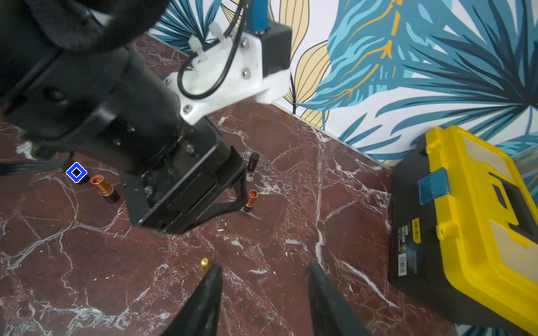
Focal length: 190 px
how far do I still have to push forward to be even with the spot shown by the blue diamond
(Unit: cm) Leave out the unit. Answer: 21.9
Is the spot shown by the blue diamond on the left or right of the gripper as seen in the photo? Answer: left
